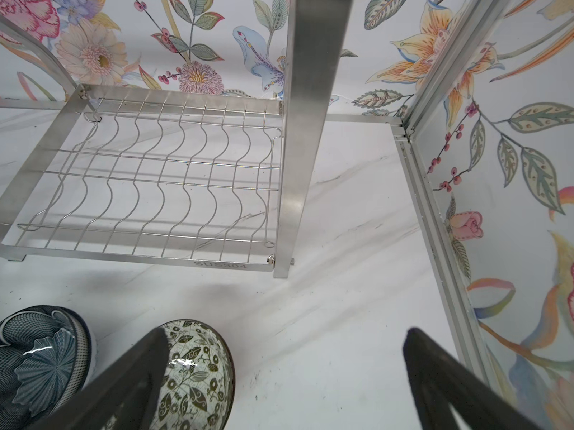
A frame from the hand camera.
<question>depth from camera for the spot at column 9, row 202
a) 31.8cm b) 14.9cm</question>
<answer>a</answer>
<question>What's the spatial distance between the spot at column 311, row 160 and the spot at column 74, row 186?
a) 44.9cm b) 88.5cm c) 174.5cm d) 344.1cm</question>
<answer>a</answer>
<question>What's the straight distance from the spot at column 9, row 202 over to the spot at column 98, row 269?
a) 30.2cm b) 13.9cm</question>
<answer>b</answer>
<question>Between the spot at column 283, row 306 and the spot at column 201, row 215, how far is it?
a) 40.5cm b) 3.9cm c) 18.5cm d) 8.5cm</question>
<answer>c</answer>
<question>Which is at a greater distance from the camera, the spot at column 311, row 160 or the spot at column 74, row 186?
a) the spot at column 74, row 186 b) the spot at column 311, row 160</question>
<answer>a</answer>
